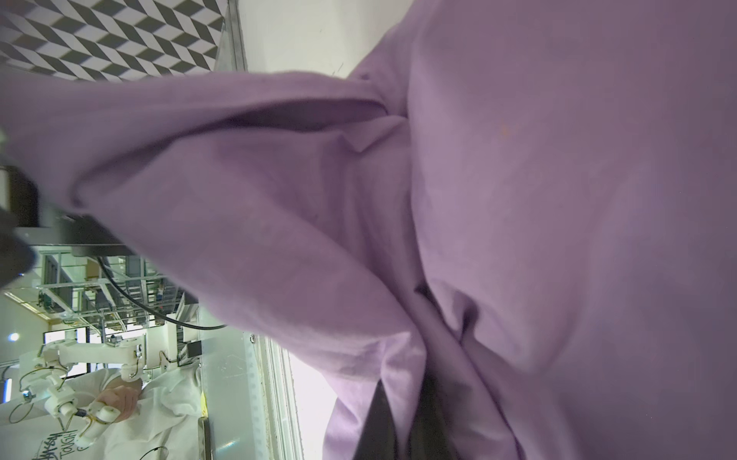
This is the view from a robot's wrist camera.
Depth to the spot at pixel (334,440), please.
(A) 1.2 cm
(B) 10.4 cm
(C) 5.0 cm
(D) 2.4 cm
(B)
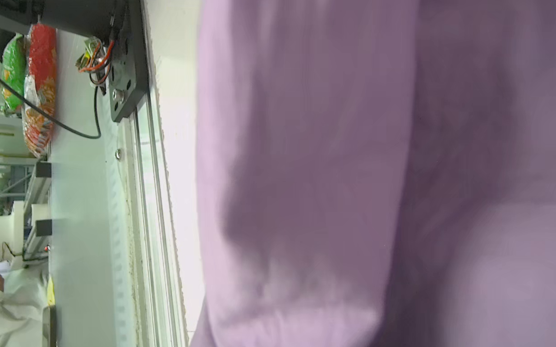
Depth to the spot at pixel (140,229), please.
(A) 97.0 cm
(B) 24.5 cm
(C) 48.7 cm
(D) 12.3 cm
(B)
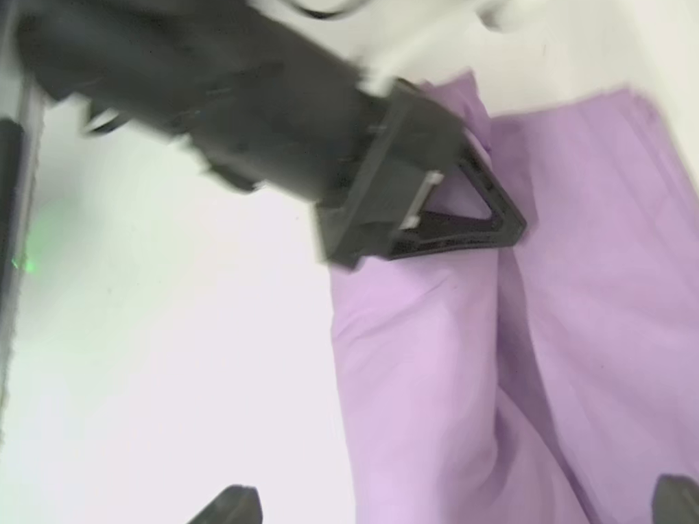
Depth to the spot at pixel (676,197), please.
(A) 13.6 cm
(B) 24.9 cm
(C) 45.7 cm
(B)
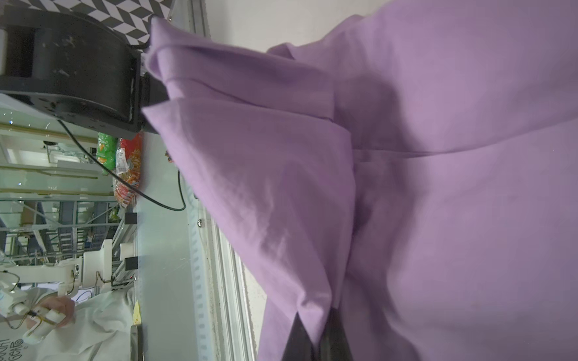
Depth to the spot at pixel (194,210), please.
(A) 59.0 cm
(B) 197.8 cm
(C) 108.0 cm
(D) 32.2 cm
(D)
